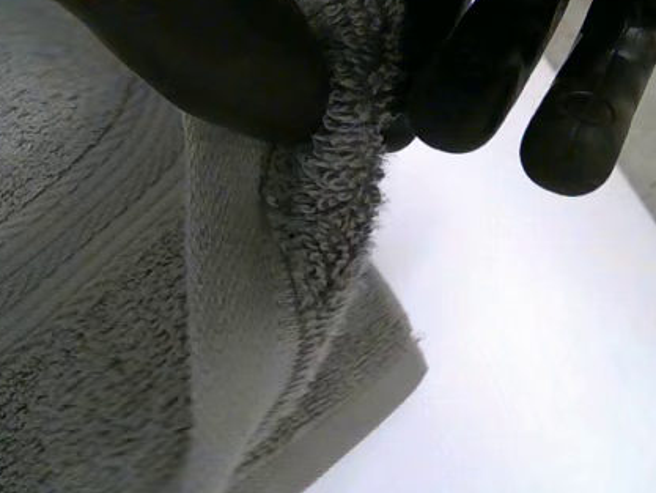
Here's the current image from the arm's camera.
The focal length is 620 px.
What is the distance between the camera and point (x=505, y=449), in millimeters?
309 millimeters
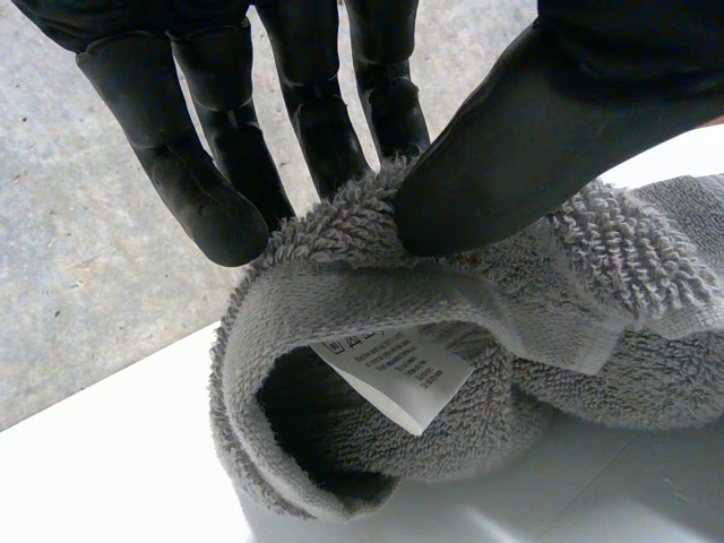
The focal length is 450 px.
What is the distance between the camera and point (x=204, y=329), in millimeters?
608 millimeters
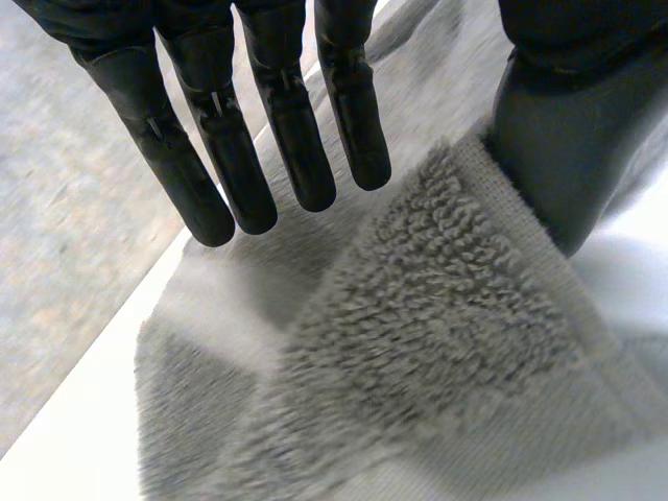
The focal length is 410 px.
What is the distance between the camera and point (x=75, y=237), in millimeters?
517 millimeters
